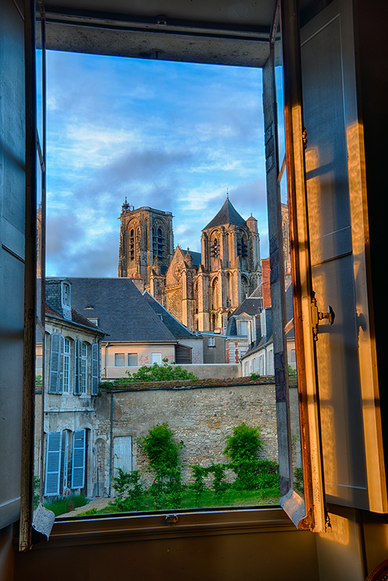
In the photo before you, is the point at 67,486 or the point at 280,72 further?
the point at 67,486

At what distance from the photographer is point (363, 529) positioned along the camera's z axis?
1646 millimetres

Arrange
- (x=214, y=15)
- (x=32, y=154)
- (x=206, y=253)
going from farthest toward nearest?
(x=206, y=253)
(x=214, y=15)
(x=32, y=154)

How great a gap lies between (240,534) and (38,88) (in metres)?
1.90

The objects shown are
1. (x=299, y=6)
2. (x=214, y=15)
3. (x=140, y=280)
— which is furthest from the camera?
(x=140, y=280)

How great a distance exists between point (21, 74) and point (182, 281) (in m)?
47.1

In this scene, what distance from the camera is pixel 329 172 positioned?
73.0 inches

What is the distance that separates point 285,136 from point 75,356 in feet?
32.1

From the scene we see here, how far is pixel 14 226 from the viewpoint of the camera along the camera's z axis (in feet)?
5.58

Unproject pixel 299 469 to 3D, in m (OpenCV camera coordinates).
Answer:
(0.36, 0.61, 1.63)

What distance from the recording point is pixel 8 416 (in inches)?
62.9

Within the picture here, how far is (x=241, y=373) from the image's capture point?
19172 mm

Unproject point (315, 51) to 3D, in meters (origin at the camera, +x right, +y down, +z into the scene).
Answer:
(0.50, -0.98, 1.97)

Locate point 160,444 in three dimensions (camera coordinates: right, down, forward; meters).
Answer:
(-0.72, 3.35, 10.49)

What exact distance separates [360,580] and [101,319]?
55.6ft

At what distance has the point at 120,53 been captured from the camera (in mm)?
2521

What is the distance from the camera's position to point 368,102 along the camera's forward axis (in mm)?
1719

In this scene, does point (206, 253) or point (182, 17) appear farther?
point (206, 253)

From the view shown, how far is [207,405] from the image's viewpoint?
11.0 metres

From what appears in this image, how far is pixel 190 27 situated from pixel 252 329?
17809 millimetres

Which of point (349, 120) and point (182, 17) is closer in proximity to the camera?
point (349, 120)

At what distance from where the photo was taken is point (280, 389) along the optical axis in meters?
2.03

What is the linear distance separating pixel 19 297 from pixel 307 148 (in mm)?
1265
